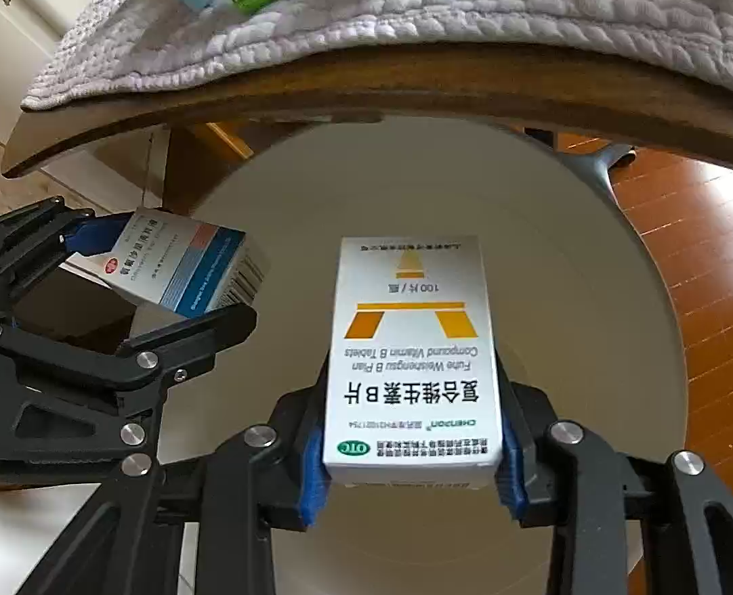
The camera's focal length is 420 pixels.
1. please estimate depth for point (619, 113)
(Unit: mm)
Point (619, 113) appears at a camera distance of 69 mm.
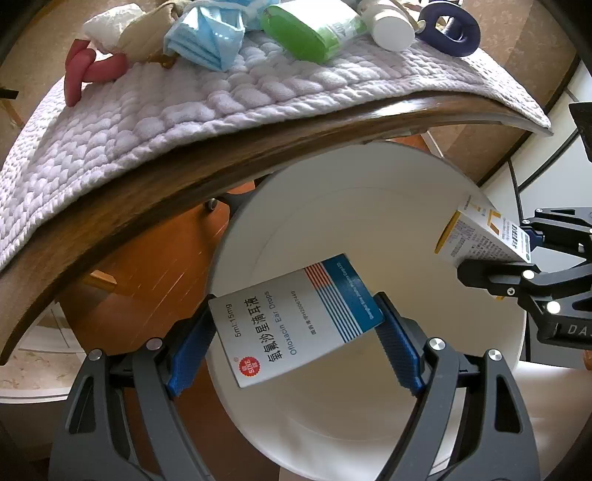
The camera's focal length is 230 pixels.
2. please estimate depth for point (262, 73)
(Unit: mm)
Point (262, 73) appears at a camera distance of 90 mm.
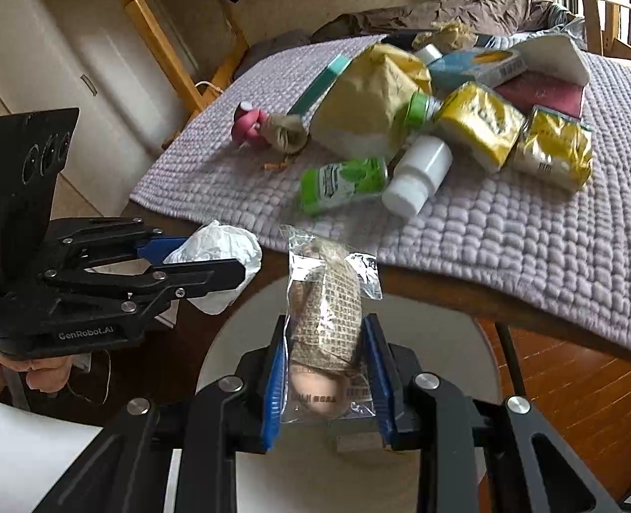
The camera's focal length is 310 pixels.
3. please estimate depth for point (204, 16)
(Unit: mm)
Point (204, 16) appears at a camera distance of 1649 mm.
